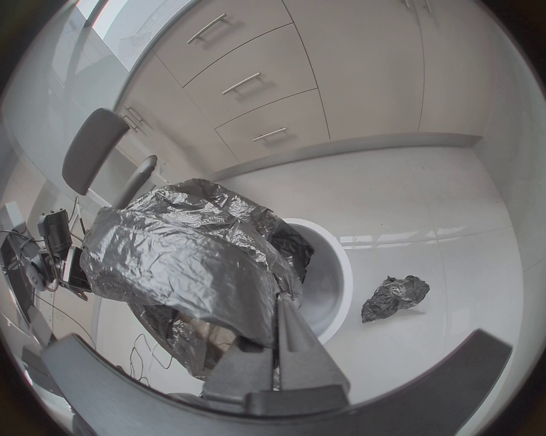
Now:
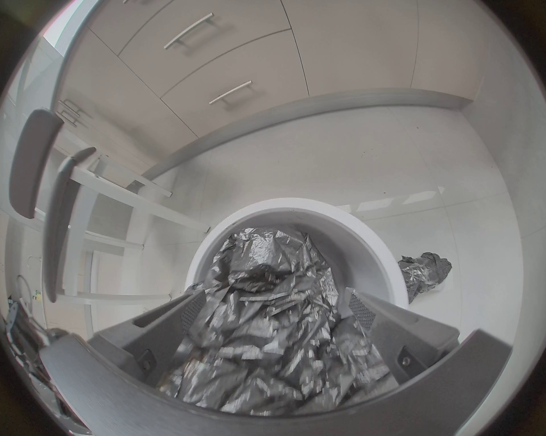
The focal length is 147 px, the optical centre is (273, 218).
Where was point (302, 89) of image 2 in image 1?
[325, 135]
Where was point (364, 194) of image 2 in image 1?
[365, 224]
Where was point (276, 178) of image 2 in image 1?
[298, 205]
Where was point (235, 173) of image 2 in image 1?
[266, 196]
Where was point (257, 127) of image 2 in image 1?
[288, 161]
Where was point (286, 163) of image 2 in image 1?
[307, 194]
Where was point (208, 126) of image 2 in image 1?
[249, 156]
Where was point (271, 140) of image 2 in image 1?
[297, 173]
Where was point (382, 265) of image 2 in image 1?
[339, 259]
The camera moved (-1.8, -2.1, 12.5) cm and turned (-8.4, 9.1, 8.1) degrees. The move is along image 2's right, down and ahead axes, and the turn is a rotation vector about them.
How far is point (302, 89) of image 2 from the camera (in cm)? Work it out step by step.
In image 1: (325, 135)
Lens distortion: too large to triangulate
Depth ≈ 36.5 cm
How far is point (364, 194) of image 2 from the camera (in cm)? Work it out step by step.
In image 1: (365, 224)
Lens distortion: too large to triangulate
Depth ≈ 35.2 cm
